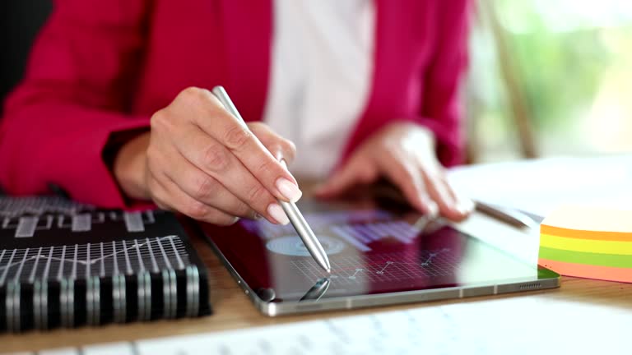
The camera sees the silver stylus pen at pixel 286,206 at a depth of 602 millimetres.
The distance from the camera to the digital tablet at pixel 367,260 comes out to 617 millimetres.
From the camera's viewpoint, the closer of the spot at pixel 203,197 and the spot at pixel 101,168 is the spot at pixel 203,197.
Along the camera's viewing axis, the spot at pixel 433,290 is 561 millimetres out.
